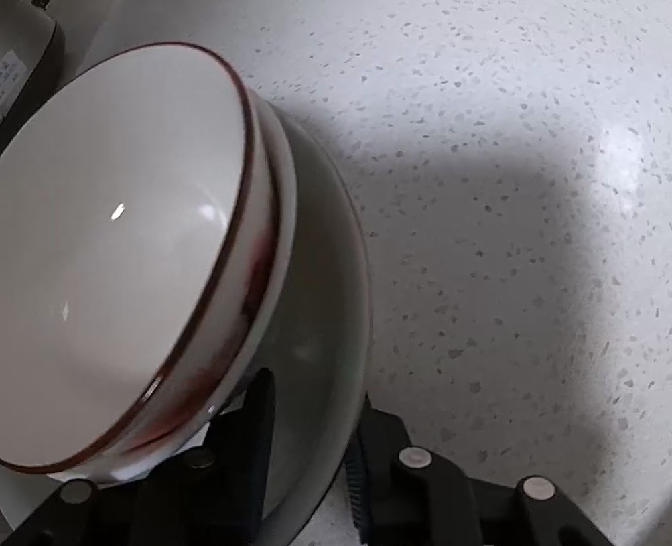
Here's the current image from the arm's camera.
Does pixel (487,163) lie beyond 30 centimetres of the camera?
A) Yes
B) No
B
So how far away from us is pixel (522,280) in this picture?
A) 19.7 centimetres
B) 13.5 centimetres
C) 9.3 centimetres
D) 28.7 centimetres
B
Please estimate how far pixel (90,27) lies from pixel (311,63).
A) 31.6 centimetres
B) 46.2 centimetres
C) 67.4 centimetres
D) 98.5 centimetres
A
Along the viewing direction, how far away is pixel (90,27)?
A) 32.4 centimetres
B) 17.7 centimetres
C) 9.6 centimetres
A
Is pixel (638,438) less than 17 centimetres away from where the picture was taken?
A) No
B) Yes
B
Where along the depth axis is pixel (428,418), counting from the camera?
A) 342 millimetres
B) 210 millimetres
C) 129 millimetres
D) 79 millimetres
C
